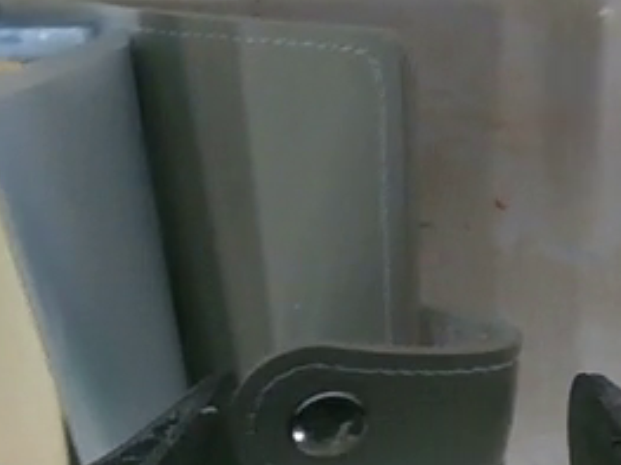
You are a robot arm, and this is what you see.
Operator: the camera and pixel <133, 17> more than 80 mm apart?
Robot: yes
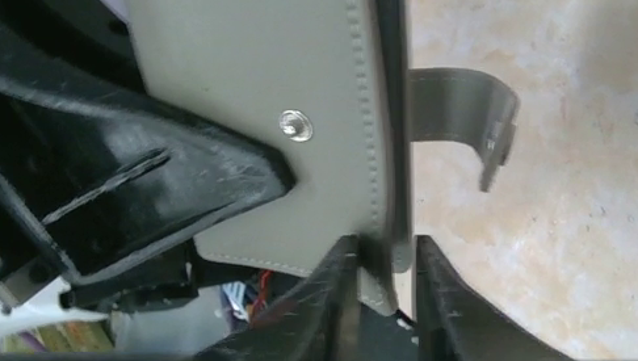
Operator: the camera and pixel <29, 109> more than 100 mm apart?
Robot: yes
